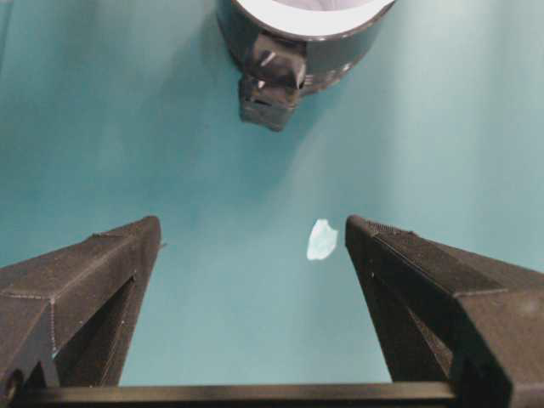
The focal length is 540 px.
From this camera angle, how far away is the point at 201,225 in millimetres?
227

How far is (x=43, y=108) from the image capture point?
9.15 inches

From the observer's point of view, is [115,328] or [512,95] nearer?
[115,328]

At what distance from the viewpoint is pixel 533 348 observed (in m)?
0.086

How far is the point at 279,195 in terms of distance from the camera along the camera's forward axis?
23.1cm

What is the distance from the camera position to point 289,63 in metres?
0.166

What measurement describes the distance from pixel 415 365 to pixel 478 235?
0.121 m

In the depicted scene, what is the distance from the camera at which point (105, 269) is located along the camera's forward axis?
0.115 m

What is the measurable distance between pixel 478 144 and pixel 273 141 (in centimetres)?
9.0

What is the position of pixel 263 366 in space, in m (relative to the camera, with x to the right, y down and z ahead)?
(0.000, 0.067, 0.219)

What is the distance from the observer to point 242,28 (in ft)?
0.596

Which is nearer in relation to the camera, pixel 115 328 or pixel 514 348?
pixel 514 348

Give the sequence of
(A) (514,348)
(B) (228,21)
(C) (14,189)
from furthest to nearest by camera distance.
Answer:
(C) (14,189)
(B) (228,21)
(A) (514,348)

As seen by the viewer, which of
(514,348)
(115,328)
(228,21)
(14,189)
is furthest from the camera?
(14,189)

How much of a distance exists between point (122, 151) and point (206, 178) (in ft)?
0.123

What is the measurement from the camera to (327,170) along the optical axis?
23.3cm

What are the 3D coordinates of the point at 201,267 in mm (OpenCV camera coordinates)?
(-25, 28, 224)

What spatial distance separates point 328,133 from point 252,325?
0.088 m

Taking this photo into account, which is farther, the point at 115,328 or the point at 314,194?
the point at 314,194

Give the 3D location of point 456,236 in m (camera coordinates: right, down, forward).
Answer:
(0.083, 0.015, 0.231)

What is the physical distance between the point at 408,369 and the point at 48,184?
0.167 m

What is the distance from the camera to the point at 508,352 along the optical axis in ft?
0.277
